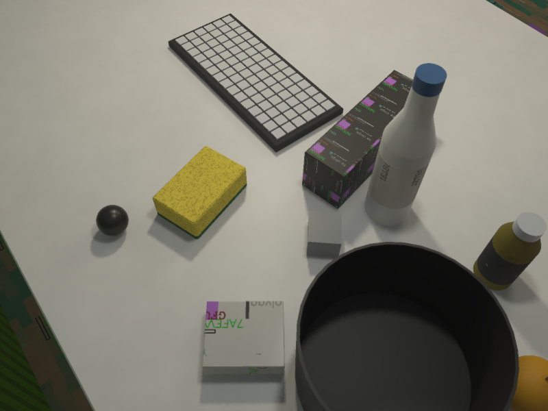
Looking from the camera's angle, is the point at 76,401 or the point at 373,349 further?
the point at 76,401

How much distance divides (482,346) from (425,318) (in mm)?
79

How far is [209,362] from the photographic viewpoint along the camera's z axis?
53.3 cm

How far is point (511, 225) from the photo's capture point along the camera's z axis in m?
0.549

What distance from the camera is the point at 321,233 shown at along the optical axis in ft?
2.025

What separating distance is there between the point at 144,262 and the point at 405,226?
340 millimetres

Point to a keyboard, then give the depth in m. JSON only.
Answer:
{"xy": [255, 81], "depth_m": 0.794}

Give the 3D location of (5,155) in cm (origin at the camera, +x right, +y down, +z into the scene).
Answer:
(-38.9, -7.2, 72.8)

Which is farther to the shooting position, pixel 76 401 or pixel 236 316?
pixel 76 401

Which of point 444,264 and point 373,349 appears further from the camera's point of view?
point 373,349

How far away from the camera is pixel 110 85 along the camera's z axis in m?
0.812

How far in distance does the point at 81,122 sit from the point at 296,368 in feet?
1.656

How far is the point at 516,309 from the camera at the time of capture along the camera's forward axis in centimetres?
59.7

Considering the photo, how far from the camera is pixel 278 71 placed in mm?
809

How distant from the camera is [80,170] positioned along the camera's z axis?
2.338ft

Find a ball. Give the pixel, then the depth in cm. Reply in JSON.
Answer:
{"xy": [112, 220], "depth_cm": 62.3}

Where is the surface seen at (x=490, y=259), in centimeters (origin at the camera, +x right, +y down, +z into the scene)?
(24.9, 6.2, 58.0)

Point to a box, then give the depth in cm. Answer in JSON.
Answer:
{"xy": [353, 142], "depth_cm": 65.0}

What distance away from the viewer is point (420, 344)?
56.8 cm

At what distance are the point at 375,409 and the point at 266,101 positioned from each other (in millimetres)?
460
